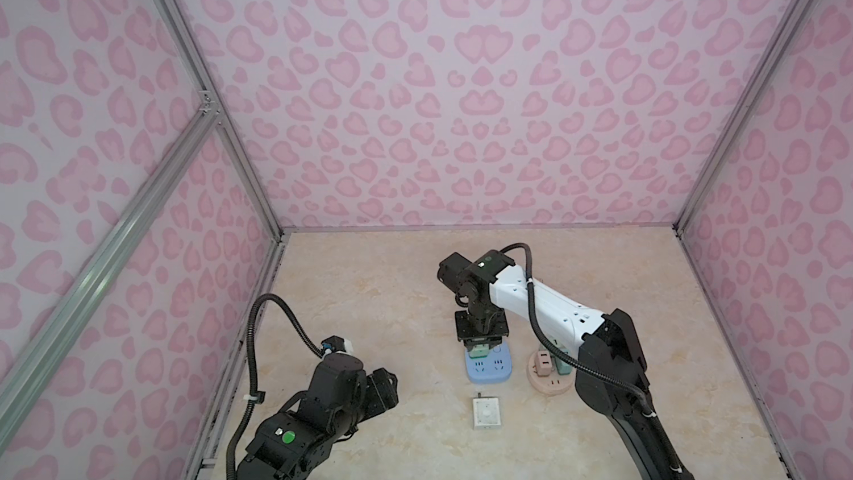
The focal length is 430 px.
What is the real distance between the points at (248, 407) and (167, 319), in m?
0.37
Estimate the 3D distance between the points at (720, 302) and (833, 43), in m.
0.60
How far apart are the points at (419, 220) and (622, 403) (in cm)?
81.4
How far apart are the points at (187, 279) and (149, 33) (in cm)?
46.9
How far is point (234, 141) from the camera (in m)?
1.02
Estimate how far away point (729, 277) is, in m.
1.07
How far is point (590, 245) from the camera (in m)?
1.19
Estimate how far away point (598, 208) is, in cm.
122.4
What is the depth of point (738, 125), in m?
0.99
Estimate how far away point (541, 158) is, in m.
1.10
